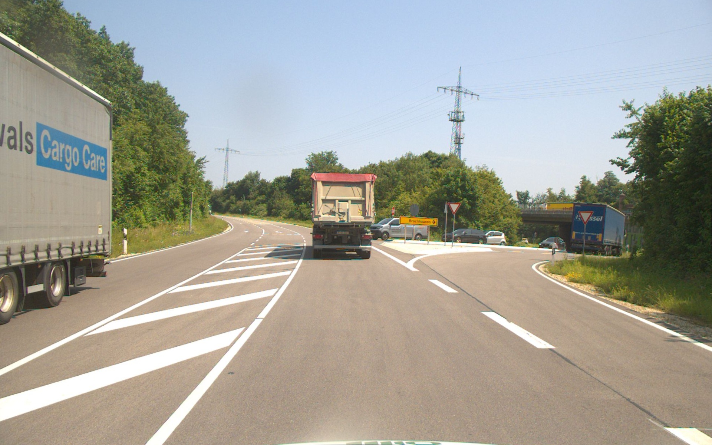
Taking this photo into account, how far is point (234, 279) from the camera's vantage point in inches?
612

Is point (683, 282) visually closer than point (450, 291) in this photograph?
No

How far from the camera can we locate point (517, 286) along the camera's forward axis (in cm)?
1528

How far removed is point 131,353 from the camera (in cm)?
678

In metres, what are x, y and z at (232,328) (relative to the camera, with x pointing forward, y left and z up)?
(8.62, 1.86, -1.50)

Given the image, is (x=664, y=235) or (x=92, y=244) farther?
(x=664, y=235)

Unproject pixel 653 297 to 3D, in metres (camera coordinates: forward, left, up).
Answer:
(13.20, -6.42, -1.66)

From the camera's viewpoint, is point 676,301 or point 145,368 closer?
point 145,368

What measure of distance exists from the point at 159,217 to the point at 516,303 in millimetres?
46042

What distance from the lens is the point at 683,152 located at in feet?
69.7

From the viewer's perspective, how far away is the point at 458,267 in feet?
70.4

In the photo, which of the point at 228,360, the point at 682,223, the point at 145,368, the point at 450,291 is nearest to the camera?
the point at 145,368

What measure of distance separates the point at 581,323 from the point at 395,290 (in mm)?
5213

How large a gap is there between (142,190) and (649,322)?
137ft

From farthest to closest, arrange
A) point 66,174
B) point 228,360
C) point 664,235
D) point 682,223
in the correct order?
point 664,235 → point 682,223 → point 66,174 → point 228,360

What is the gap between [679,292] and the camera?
1391cm

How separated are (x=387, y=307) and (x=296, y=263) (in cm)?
1155

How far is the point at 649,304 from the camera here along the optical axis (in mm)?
13016

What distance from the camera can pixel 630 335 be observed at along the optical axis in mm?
8494

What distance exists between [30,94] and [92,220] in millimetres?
3321

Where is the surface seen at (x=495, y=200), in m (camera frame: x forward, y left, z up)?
(75.45, -16.84, 2.21)

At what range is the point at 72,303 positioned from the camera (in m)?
10.9

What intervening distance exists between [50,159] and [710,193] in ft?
63.8
